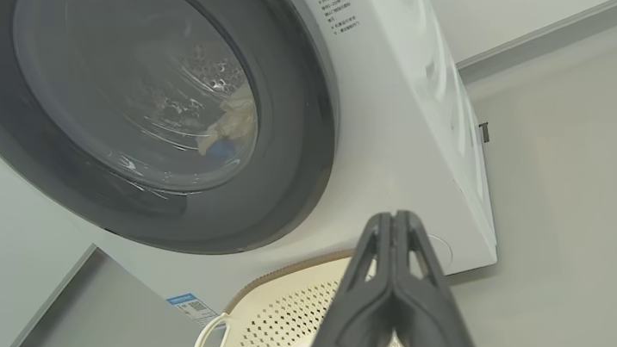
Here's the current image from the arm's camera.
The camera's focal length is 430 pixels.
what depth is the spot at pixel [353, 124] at About 0.472 m.
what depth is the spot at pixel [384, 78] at About 0.427 m.
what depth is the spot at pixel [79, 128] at About 0.600 m.
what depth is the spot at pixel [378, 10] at About 0.393 m.
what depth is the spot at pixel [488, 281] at About 0.575 m.
